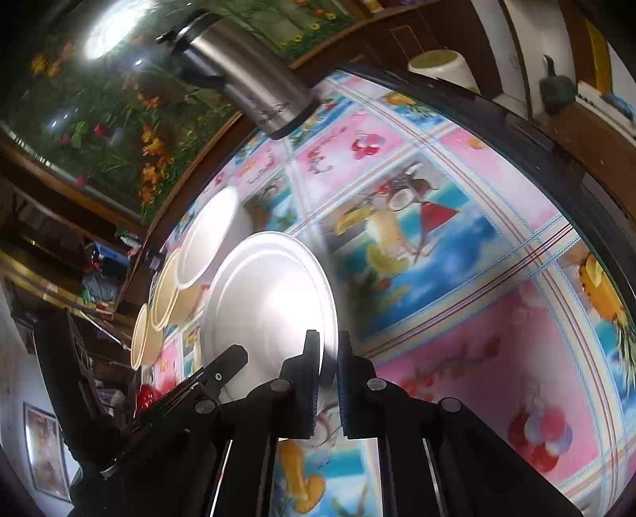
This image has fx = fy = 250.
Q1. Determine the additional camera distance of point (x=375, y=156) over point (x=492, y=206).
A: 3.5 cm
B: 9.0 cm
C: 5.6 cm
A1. B

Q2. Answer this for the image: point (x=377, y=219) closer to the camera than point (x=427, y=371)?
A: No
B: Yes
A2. A

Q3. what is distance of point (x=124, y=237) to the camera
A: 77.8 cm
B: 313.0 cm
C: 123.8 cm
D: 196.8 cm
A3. C

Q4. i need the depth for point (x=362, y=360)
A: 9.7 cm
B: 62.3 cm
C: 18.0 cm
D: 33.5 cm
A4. A

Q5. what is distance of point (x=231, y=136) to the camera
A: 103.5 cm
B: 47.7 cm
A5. A

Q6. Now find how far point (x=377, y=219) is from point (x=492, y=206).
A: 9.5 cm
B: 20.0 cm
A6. A

